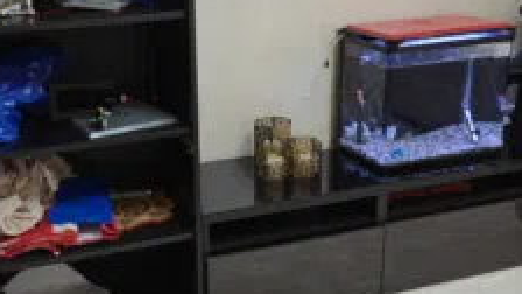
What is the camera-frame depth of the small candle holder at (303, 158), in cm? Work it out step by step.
Opposite edges: (304, 135), (304, 180)
Actual size across the view ~ 14.9 cm
Size in the image = 180 - 135 = 45 px
Focal length ~ 620 px
Depth = focal length * actual size / size in the image = 620 * 14.9 / 45 = 205.3 cm
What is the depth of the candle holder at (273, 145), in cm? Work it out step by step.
Opposite edges: (273, 116), (272, 182)
Actual size across the view ~ 22.0 cm
Size in the image = sqrt((273 - 272)**2 + (182 - 116)**2) = 66 px
Depth = focal length * actual size / size in the image = 620 * 22.0 / 66 = 206.7 cm
